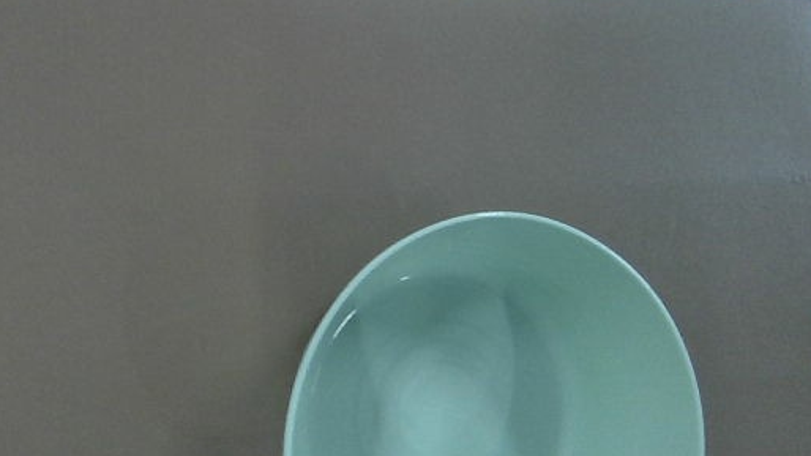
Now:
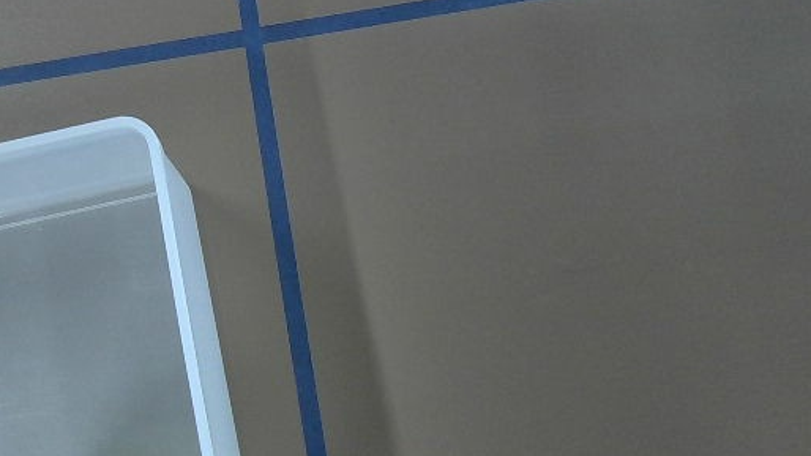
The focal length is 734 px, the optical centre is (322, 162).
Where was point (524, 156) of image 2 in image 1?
[179, 230]
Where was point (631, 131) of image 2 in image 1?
[363, 209]
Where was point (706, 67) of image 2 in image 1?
[487, 123]
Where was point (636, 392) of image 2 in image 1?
out of view
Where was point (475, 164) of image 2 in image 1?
[88, 234]
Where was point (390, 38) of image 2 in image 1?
out of view
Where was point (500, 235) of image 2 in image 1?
[111, 369]
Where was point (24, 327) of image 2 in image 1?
out of view
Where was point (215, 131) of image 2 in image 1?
out of view
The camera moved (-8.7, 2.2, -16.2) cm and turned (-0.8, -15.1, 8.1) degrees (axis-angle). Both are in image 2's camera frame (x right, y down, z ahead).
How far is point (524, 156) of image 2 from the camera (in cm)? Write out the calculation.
Same point in image 1: (179, 230)
Lens distortion: small
Corrected for the turn = (179, 230) rotated by (0.8, 15.1, -8.1) degrees = (384, 224)
Parallax in x = 384 - 524 = -140 px
Pixels from centre = 384 - 322 = 62 px
Depth = (focal length · move right - pixels from centre · move ahead) / parallax = (734 · (-8.7) - 62 · (-16.2)) / (-140) = (-6385.8 - (-1004.4)) / (-140) = -5381.4 / (-140) = 38.4 cm
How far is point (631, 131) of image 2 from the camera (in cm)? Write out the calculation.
Same point in image 1: (363, 209)
Lens distortion: small
Corrected for the turn = (363, 209) rotated by (0.8, 15.1, -8.1) degrees = (570, 180)
Parallax in x = 570 - 631 = -61 px
Pixels from centre = 570 - 322 = 248 px
Depth = (focal length · move right - pixels from centre · move ahead) / parallax = (734 · (-8.7) - 248 · (-16.2)) / (-61) = (-6385.8 - (-4017.6)) / (-61) = -2368.2 / (-61) = 38.8 cm
